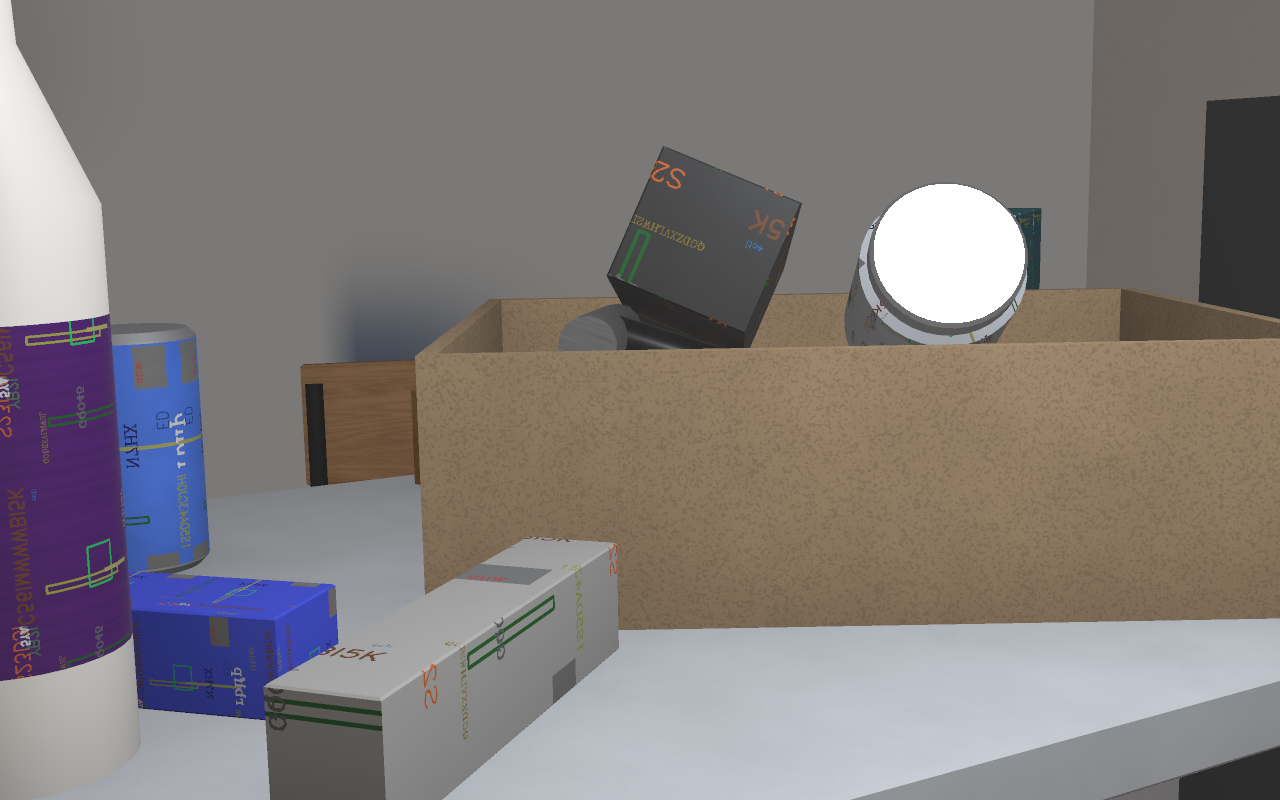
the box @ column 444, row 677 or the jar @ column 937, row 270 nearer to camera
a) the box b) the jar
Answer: a) the box
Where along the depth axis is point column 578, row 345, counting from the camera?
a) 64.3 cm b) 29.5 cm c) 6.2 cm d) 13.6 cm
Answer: a) 64.3 cm
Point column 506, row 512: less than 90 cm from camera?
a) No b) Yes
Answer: b) Yes
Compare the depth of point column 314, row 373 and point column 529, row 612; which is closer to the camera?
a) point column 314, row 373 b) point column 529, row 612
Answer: b) point column 529, row 612
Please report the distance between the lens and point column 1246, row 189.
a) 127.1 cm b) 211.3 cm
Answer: a) 127.1 cm
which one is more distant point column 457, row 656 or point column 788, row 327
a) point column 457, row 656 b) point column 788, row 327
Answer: b) point column 788, row 327
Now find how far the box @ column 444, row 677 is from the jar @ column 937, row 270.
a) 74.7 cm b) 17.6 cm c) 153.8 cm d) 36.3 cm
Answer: d) 36.3 cm
